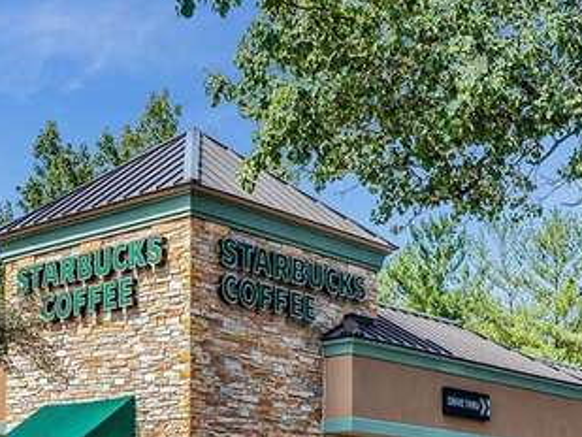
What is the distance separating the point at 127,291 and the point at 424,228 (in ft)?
96.7

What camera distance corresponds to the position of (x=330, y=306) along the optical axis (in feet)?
83.6

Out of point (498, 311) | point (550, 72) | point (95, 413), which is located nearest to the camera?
point (550, 72)

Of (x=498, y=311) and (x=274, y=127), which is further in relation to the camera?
(x=498, y=311)

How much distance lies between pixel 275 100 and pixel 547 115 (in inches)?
97.7

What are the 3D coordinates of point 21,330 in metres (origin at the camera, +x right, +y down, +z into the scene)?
(-3.65, 1.52, 18.47)

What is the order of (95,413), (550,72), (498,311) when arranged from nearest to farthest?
(550,72)
(95,413)
(498,311)

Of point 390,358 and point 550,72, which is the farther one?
point 390,358

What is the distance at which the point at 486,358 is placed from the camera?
1131 inches

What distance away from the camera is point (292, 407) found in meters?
24.0

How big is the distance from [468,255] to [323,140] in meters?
42.8

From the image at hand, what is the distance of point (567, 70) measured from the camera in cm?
1203

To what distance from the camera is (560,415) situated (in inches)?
1159

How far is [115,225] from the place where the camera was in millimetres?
23901

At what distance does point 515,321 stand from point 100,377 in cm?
2959

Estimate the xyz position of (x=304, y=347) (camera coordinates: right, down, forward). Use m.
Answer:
(0.24, 2.31, 24.50)

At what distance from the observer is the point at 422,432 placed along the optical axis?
2525 centimetres

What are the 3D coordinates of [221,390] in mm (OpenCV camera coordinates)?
(-1161, 2871, 22757)

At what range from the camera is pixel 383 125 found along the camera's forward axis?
13.4 m

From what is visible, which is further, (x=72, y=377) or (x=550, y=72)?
(x=72, y=377)

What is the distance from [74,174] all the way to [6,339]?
1746 centimetres

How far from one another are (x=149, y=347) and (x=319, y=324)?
3.52 m

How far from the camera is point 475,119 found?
1246cm
